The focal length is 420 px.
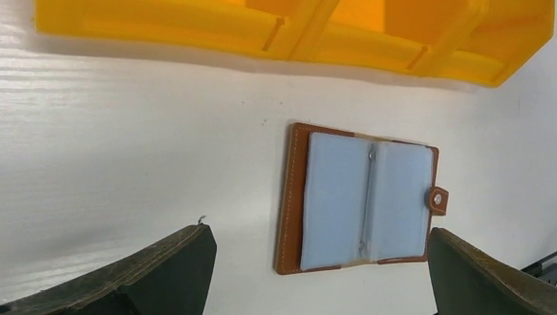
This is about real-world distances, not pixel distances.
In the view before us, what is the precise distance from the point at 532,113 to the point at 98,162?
1.566 feet

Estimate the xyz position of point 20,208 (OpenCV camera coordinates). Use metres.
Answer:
(-0.117, 0.024, 0.203)

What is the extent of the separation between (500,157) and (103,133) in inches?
15.77

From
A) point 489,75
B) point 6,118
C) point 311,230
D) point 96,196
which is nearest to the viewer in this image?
point 6,118

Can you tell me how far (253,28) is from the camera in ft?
0.713

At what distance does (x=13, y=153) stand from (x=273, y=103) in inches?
5.54

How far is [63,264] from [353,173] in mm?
191

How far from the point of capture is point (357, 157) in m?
0.309

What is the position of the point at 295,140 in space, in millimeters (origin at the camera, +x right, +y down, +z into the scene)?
(12, -11, 279)

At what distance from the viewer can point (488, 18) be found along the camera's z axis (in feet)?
1.195

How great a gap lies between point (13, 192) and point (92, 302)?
0.146 meters

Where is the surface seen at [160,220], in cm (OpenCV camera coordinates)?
(-6.4, 3.5, 23.8)

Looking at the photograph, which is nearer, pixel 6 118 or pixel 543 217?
pixel 6 118

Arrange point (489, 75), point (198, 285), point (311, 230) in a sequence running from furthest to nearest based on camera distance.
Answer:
point (489, 75) → point (311, 230) → point (198, 285)

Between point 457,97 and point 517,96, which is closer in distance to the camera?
point 457,97

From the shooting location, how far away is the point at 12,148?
0.661 feet

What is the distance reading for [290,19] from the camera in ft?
0.717

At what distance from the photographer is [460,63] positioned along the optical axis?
31.4 cm

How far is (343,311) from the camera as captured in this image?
32.0 centimetres

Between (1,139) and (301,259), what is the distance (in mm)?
179

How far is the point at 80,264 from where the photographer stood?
21.8 cm

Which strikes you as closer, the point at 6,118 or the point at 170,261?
the point at 170,261

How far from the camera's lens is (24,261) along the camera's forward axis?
20.5 cm
